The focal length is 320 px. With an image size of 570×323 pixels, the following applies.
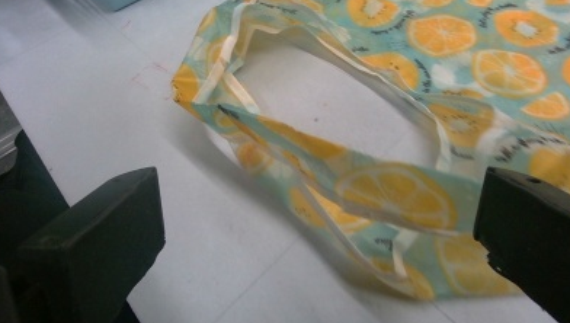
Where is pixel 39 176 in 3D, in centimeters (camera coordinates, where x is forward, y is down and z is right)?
(22.8, 1.1, -17.6)

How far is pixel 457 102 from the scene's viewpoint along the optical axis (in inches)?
8.24

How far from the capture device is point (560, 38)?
9.17 inches

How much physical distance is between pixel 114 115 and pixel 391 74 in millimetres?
208

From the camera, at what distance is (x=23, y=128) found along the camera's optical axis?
0.784ft

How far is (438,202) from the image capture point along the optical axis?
11.7cm

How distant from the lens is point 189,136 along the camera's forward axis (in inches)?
8.67

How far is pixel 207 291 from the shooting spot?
16.5cm

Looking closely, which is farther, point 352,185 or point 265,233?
point 265,233

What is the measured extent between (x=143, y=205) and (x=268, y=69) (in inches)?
7.41

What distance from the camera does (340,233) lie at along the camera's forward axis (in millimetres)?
148

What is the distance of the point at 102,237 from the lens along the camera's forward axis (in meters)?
0.06

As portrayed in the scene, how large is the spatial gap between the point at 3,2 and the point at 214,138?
1.050ft

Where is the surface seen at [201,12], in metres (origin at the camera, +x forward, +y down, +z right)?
(0.299, -0.142, -0.079)

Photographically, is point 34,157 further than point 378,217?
Yes

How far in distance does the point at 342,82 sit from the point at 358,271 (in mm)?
134

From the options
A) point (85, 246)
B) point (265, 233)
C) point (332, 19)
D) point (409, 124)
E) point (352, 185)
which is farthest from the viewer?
point (332, 19)

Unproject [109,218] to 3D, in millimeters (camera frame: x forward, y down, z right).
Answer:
(66, 12, -37)

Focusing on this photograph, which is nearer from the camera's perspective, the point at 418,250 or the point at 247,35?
the point at 418,250

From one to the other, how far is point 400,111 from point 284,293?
0.14 metres

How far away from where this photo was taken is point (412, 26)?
0.830 feet

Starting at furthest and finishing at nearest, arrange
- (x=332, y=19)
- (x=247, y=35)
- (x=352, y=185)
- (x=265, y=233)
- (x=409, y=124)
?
(x=332, y=19) → (x=247, y=35) → (x=409, y=124) → (x=265, y=233) → (x=352, y=185)

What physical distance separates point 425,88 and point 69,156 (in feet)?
0.84
